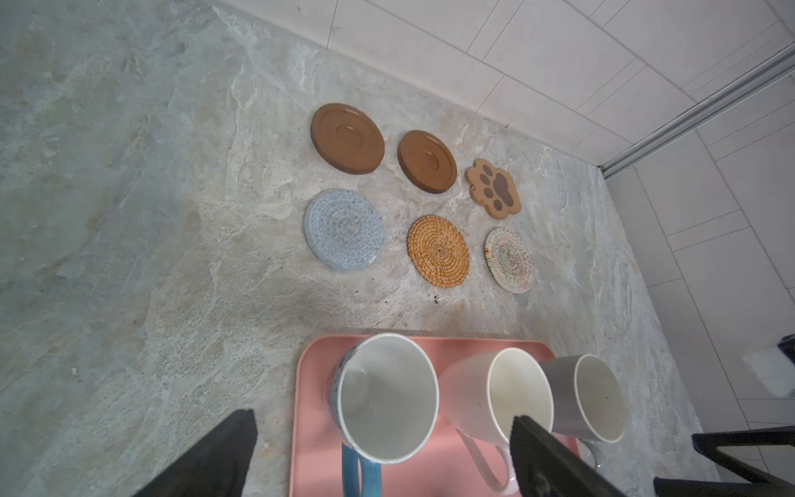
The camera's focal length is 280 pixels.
[INFO] gripper tip distance to the coasters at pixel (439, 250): 13.2 inches
